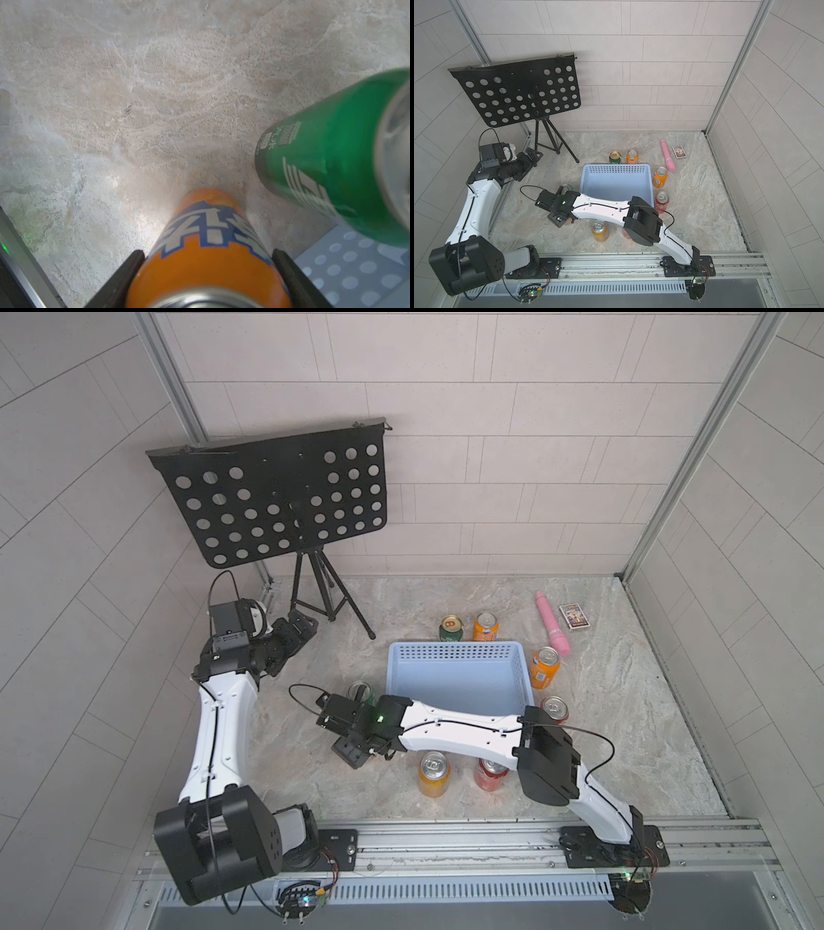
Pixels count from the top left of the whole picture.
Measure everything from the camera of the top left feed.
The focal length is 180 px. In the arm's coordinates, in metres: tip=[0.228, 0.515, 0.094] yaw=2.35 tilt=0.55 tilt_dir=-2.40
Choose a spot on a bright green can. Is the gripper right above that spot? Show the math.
Bright green can: pixel (334, 172)
Spot straight below the gripper: (206, 218)
Gap right in the picture ≈ 0.046 m
Gap up in the picture ≈ 0.042 m
Picture right, in the arm's axes = (cos(yaw), sin(yaw)) = (cos(2.35), sin(2.35)) = (-0.703, 0.711)
Picture up, in the arm's axes = (-sin(yaw), cos(yaw)) = (-0.711, -0.703)
Move = gap right × picture right + gap up × picture up = 0.046 × (-0.703, 0.711) + 0.042 × (-0.711, -0.703) = (-0.062, 0.003) m
Goal = tip + move = (0.228, 0.515) + (-0.062, 0.003) = (0.166, 0.518) m
Distance to move = √((-0.062)² + 0.003²) = 0.062 m
Lined up (within 0.02 m)? 0.062 ≥ 0.02, so no
